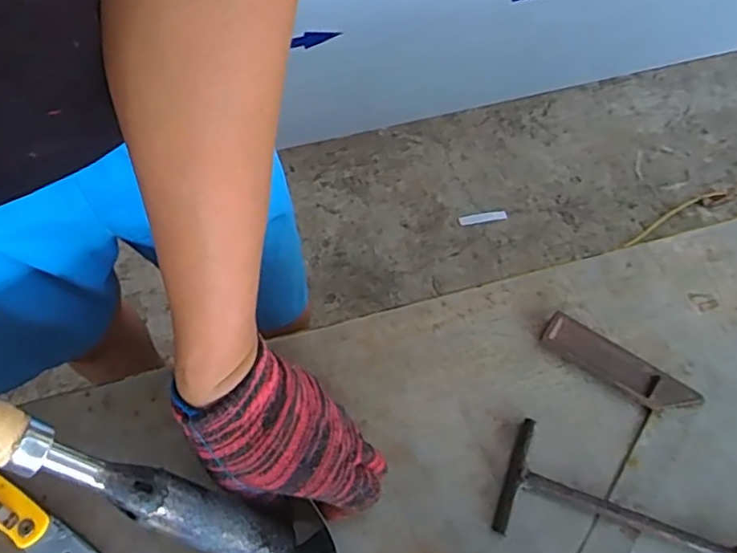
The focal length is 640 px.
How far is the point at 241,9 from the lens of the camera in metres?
0.257

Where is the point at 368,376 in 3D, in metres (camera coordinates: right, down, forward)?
(-0.002, 0.073, 0.475)

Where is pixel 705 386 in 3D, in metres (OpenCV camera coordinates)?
(0.235, 0.078, 0.493)

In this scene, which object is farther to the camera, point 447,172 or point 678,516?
point 447,172

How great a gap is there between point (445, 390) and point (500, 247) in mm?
961

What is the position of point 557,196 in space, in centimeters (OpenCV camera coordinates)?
(40.5, -17.7, 148.0)

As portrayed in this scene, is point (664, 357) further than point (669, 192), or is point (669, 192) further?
point (669, 192)

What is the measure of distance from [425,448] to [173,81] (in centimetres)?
30.2

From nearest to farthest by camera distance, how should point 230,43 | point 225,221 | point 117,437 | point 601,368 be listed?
point 230,43 < point 225,221 < point 117,437 < point 601,368

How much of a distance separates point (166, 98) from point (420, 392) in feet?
0.938

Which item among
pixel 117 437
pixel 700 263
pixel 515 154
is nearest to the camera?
pixel 117 437

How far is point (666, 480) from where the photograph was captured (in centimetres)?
46.1

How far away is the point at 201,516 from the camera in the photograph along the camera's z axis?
1.139 ft

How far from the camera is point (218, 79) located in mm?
270

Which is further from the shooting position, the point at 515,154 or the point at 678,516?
the point at 515,154

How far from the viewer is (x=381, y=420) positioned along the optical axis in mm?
462

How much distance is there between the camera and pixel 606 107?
160.9 centimetres

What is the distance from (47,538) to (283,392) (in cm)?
18.7

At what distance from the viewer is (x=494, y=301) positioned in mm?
512

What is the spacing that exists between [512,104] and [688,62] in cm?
45.3

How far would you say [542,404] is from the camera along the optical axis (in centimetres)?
47.5

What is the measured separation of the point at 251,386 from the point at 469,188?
3.891 feet

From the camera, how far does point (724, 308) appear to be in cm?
52.4
